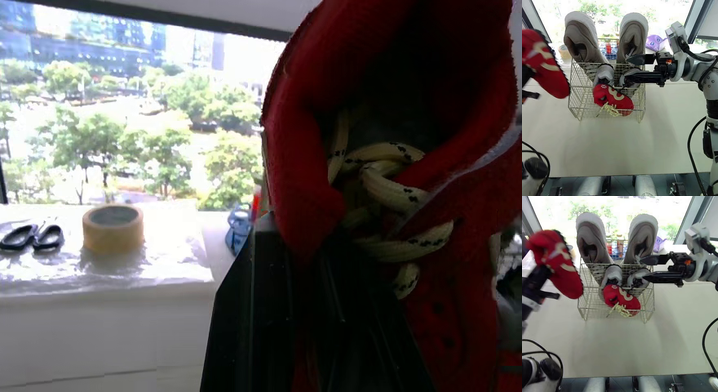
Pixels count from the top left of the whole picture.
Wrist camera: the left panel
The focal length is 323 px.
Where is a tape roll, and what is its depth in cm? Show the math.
Location: (113, 227)
Opposite edges: (83, 229), (142, 229)
Span in pixels = 142 - 83 = 59 px
Actual span ≈ 9.4 cm
Distance from the camera = focal length × actual span / span in pixels = 323 × 9.4 / 59 = 51.5 cm
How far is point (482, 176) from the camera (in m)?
0.065
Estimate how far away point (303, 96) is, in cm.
6.7
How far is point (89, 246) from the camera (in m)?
0.526
